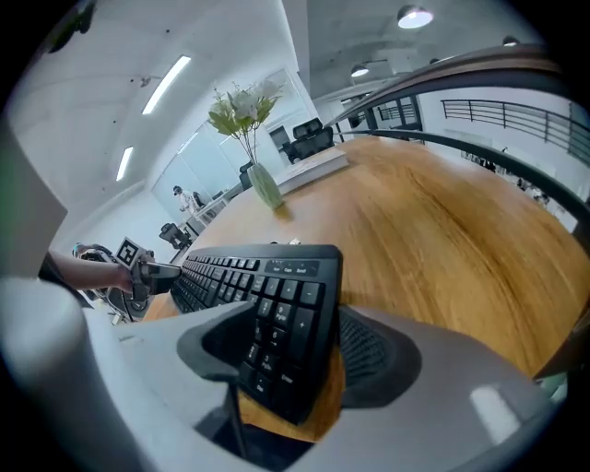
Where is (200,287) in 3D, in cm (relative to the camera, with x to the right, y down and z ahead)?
(-15.9, 8.7, 19.7)

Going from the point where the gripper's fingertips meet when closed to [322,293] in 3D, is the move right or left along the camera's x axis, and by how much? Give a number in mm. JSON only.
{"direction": "right", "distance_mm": 26}

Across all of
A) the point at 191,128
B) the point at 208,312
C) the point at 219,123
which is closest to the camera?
the point at 208,312

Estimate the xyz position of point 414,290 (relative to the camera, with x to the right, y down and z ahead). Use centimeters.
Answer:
(10.4, 4.9, 9.6)

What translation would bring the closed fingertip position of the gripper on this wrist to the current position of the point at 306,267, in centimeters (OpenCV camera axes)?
(1.6, -2.6, 0.8)

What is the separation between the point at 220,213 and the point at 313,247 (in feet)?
2.74

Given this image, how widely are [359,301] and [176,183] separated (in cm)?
493.3

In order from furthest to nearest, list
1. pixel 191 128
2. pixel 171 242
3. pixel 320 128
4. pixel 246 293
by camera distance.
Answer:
pixel 171 242
pixel 191 128
pixel 320 128
pixel 246 293

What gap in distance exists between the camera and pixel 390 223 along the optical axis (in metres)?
0.16

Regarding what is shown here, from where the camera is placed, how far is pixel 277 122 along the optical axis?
2.81 meters

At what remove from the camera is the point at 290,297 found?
105 mm

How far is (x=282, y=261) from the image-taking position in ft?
0.44

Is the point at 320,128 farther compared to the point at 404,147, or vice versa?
the point at 320,128

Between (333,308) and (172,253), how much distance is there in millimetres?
5514

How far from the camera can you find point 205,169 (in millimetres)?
2953

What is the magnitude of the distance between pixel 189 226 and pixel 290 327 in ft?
13.88

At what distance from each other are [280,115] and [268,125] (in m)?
0.38

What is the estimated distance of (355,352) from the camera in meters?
0.06

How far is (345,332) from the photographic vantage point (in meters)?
0.07

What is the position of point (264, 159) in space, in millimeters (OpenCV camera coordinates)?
(-699, -1658, 2764)

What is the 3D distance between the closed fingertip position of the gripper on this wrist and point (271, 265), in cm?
4.1

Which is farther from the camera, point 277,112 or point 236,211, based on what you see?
point 277,112

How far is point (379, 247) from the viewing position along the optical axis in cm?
14.6

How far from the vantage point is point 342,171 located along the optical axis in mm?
364

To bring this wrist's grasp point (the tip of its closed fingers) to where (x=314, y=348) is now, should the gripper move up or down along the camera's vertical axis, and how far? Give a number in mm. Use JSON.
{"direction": "down", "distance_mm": 22}

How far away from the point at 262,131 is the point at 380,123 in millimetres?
4602

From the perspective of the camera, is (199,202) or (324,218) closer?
(324,218)
